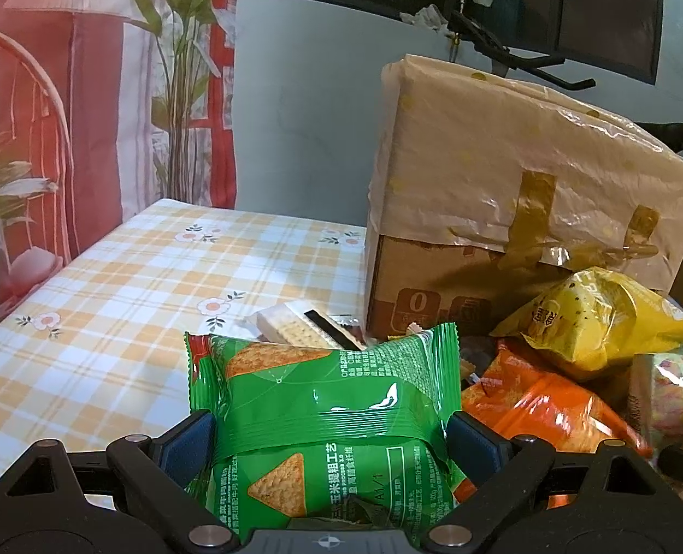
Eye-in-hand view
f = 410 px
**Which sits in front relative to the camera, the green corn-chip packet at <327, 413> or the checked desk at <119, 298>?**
The green corn-chip packet

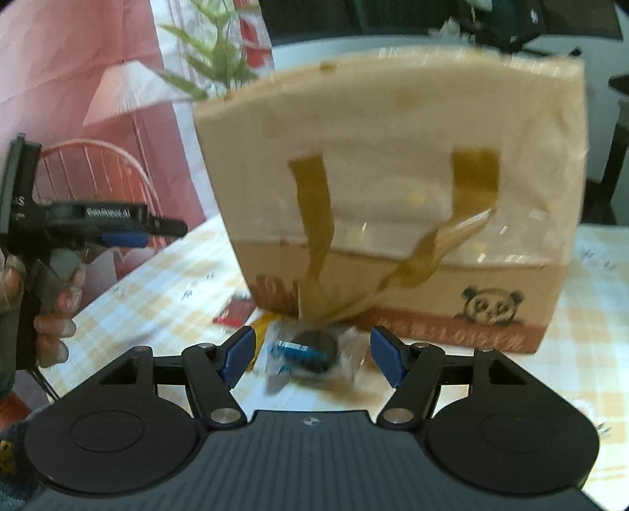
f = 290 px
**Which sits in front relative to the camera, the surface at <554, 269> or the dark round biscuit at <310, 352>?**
The surface at <554, 269>

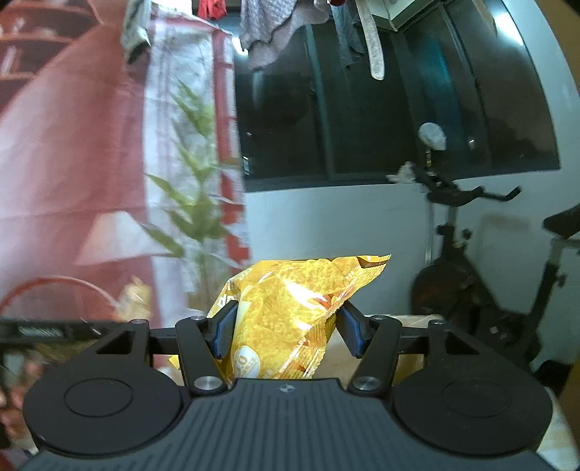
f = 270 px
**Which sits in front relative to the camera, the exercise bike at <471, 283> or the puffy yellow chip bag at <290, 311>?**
The puffy yellow chip bag

